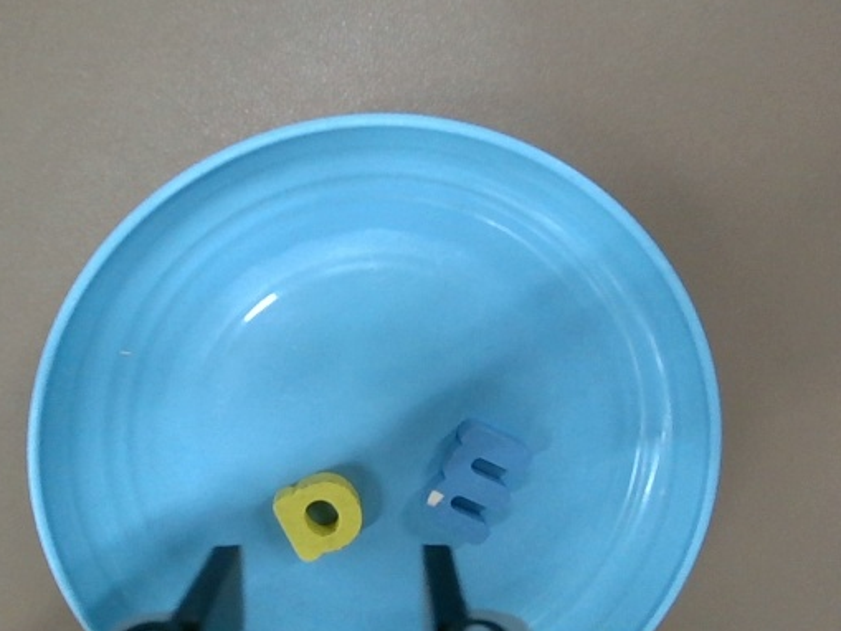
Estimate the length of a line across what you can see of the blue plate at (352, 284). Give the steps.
True size ≈ 19.2 cm
Opposite edges: (38, 526), (691, 309)
Size in the image = √((691 - 38)² + (526 - 309)²) = 688 px
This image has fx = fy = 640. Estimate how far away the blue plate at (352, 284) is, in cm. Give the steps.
Depth = focal length × true size / size in the image = 640 × 19.2 / 688 = 17.9 cm
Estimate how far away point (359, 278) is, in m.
0.193
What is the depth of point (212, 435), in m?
0.199
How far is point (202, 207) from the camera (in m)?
0.177
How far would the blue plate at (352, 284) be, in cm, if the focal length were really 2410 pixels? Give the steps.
Depth = focal length × true size / size in the image = 2410 × 19.2 / 688 = 67.3 cm
